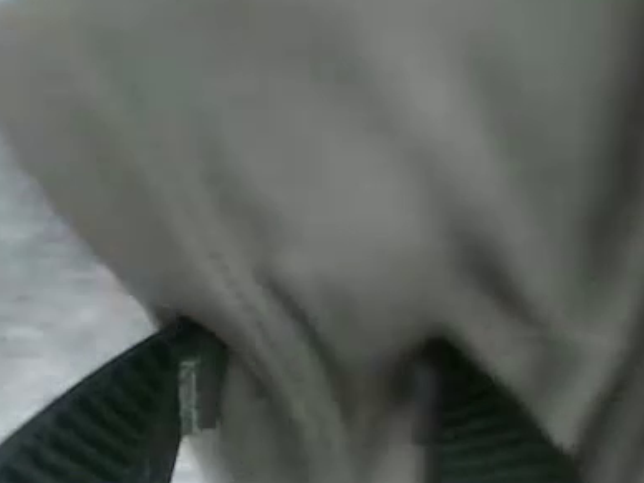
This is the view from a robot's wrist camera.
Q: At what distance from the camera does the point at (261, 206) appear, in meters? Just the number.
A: 0.123
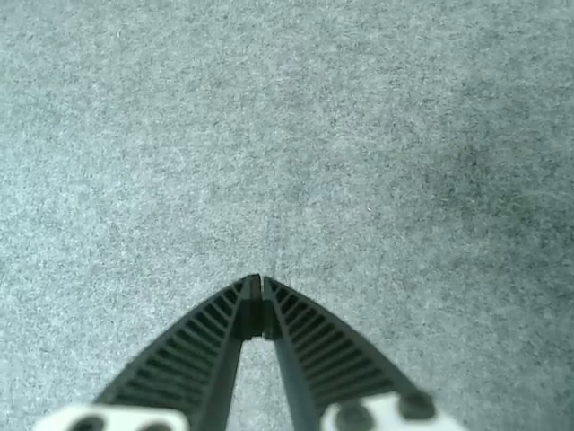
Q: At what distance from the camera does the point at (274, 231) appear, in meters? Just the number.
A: 0.326
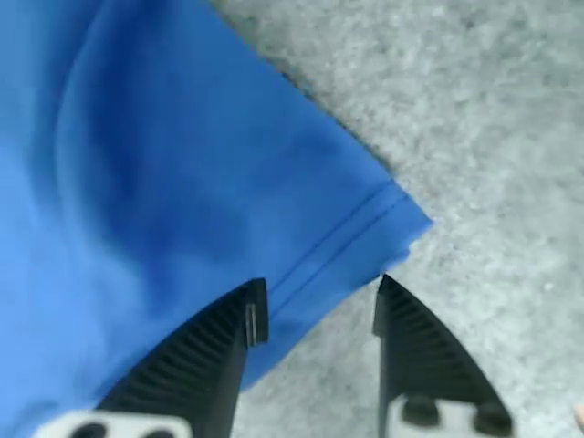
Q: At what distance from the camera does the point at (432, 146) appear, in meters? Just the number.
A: 0.119
